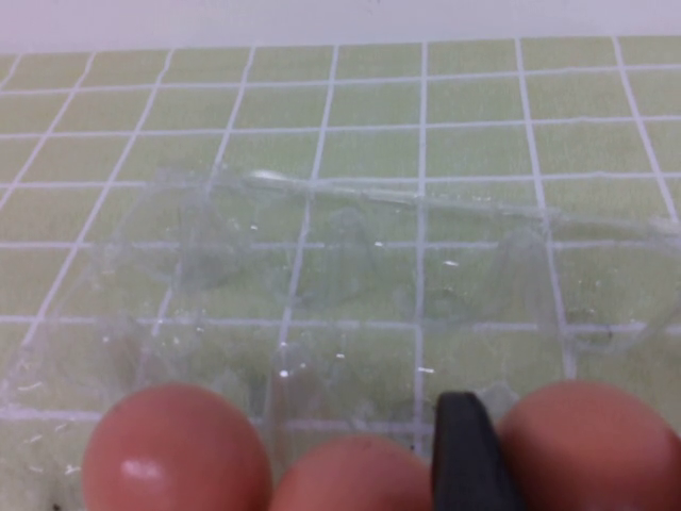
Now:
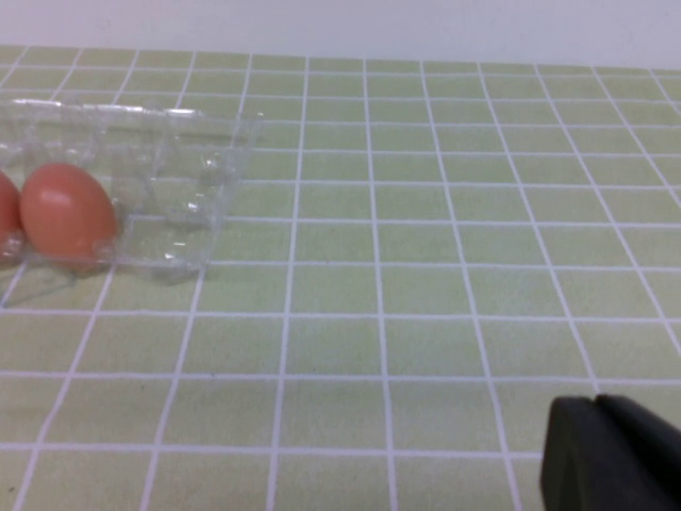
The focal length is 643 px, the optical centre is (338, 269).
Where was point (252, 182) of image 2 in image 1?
out of view
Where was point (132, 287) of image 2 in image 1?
out of view
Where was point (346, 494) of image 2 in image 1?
out of view
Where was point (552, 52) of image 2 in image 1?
out of view
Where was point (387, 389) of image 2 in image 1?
out of view
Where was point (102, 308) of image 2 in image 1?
out of view
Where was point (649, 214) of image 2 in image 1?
out of view
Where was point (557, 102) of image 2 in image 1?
out of view
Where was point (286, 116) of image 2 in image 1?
out of view
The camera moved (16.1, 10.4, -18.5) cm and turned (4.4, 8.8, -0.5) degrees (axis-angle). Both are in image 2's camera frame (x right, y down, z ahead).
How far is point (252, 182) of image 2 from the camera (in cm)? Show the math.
Same point in image 1: out of view, so can't triangulate
Estimated depth ~ 41.3 cm
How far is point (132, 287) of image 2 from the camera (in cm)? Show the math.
Same point in image 1: out of view, so can't triangulate
Estimated depth ~ 33.8 cm
